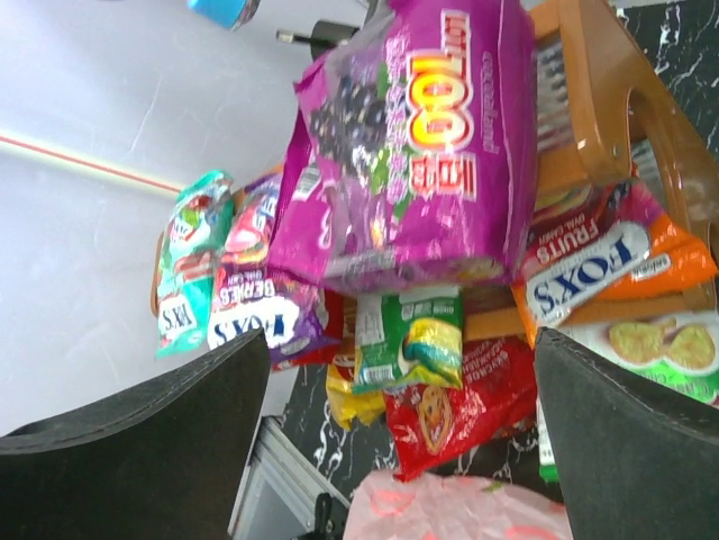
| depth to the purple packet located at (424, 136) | 19 centimetres |
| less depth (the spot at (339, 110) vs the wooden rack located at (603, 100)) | The wooden rack located at (603, 100) |
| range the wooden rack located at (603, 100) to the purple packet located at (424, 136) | 8 centimetres |
